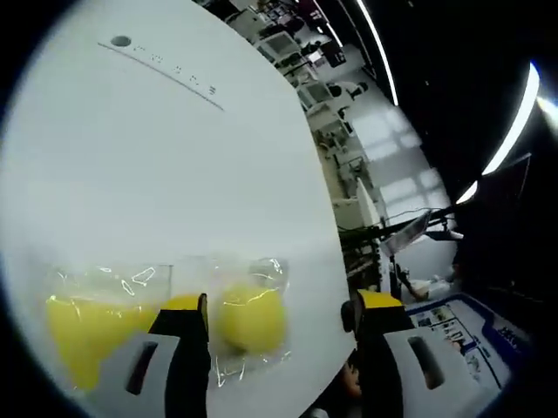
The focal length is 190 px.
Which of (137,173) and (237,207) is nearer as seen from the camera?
(137,173)

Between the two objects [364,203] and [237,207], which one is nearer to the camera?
[237,207]

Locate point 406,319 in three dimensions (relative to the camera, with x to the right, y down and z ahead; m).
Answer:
(0.062, 0.055, 0.065)

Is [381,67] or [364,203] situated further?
[381,67]

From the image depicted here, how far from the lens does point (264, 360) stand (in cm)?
18.9

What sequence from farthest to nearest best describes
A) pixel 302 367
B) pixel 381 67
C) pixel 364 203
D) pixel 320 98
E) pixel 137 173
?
1. pixel 381 67
2. pixel 320 98
3. pixel 364 203
4. pixel 302 367
5. pixel 137 173

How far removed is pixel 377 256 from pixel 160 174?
64.1cm

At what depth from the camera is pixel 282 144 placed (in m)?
0.456

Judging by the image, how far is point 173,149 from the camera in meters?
0.188

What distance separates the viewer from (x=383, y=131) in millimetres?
4399

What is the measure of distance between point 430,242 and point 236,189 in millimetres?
4800

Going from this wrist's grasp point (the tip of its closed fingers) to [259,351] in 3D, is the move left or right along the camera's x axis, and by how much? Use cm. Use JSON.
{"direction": "left", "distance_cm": 2.2}

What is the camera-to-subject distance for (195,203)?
0.655 ft

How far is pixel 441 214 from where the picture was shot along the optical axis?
579 mm

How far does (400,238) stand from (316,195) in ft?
1.335

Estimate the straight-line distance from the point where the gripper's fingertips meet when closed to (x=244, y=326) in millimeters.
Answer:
75

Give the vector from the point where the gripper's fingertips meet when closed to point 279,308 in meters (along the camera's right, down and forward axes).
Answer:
(-0.001, 0.067, 0.071)

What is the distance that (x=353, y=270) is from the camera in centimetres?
175.2

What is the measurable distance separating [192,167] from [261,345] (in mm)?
223

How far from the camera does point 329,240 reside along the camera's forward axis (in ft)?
1.665

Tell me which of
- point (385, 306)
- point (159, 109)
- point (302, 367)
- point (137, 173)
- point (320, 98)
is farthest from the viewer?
point (320, 98)

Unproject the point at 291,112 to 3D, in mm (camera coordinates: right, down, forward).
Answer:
(34, -367, 632)

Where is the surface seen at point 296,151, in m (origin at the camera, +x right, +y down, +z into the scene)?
(0.039, -0.170, 0.521)

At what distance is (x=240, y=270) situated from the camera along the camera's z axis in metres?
0.222

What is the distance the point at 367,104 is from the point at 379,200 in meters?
3.140

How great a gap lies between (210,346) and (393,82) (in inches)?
226.29

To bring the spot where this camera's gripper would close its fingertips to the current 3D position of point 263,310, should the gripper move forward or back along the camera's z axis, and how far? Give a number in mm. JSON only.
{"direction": "forward", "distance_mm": 50}
